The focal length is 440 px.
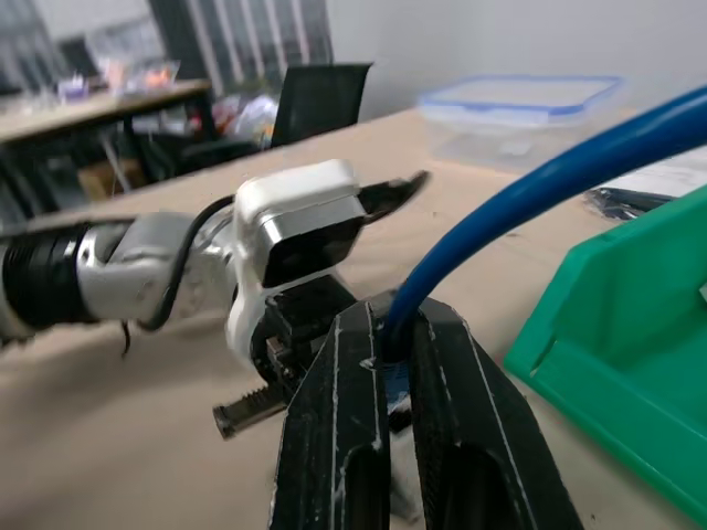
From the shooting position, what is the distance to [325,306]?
0.19 meters

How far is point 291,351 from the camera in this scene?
17.6 cm

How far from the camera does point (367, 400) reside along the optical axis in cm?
6.3

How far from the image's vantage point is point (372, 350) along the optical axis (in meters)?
0.07

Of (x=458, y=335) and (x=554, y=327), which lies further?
(x=554, y=327)

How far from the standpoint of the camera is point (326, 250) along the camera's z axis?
7.02 inches

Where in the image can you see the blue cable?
(519, 211)

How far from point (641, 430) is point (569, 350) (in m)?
0.04

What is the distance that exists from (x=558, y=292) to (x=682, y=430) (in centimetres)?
6.4

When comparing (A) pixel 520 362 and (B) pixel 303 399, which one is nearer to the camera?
(B) pixel 303 399

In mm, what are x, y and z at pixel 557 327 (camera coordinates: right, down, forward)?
(88, 27, 182)

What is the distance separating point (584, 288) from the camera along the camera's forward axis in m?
0.18

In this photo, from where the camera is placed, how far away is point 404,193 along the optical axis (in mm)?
207

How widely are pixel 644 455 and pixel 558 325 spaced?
0.178 feet

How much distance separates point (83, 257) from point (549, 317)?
239 mm

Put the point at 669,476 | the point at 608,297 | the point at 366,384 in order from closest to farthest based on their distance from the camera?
the point at 366,384 < the point at 669,476 < the point at 608,297

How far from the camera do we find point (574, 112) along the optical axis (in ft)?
1.29

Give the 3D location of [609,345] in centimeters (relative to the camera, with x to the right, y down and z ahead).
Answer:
(12.5, 3.9, 20.6)
